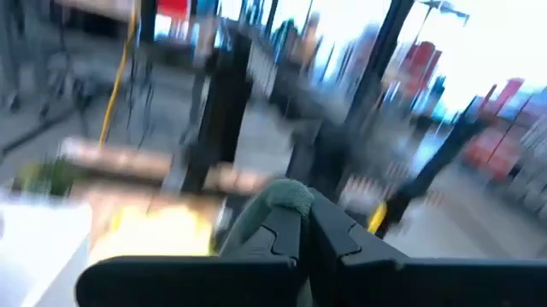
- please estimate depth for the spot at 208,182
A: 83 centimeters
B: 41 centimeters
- A: 83 centimeters
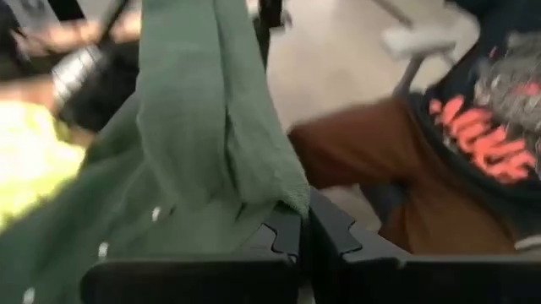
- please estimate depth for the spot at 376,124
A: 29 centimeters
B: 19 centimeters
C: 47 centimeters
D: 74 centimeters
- D: 74 centimeters
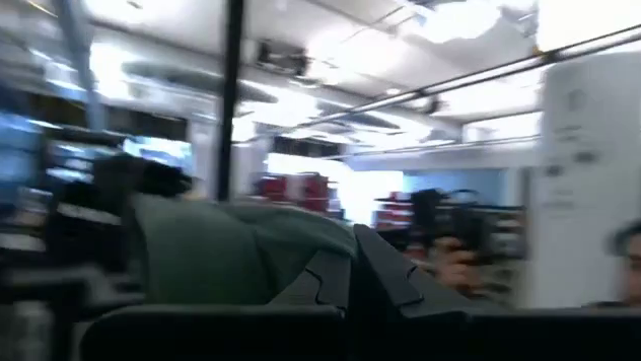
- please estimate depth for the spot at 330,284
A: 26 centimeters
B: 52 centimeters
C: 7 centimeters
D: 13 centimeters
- C: 7 centimeters
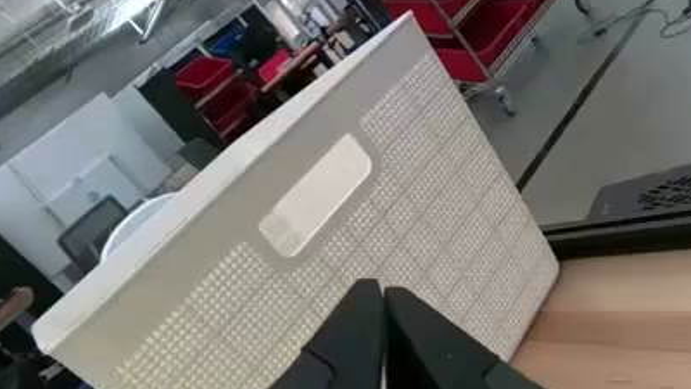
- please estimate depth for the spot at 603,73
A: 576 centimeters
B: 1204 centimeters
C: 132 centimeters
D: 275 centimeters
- D: 275 centimeters
